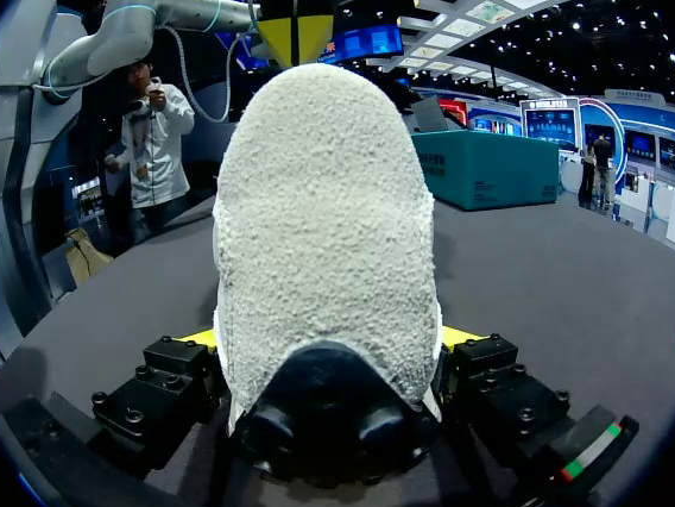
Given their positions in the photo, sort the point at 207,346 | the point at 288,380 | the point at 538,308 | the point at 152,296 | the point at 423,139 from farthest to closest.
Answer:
the point at 423,139
the point at 152,296
the point at 538,308
the point at 207,346
the point at 288,380

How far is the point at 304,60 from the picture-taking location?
10.2cm

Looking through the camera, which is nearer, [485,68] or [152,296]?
[152,296]

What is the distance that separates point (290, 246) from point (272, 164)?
2.3 centimetres

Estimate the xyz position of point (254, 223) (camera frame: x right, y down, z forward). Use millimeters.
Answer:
(-22, -8, 65)

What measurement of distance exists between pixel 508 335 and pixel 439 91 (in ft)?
22.173

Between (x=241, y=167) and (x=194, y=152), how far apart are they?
2770 millimetres

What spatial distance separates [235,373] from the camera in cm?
6.4

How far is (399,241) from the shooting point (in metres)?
0.067

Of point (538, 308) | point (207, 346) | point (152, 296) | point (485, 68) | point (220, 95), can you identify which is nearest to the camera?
point (207, 346)

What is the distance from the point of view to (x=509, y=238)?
0.891ft

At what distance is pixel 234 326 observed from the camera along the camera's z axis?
0.214 feet

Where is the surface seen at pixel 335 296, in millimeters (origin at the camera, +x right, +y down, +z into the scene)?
(0, 11, 62)

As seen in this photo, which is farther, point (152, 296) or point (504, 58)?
point (504, 58)

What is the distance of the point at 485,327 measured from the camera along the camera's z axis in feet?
0.470

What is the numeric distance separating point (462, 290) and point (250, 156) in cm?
18.7

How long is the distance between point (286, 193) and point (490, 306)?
0.561 feet

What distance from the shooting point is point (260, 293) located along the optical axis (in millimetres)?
64

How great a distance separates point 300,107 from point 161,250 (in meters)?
0.377

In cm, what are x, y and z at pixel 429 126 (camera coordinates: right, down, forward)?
(33.9, -45.4, 79.1)

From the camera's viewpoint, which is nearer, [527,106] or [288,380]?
[288,380]

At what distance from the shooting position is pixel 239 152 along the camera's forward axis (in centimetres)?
6.5

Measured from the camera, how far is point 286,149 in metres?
0.065
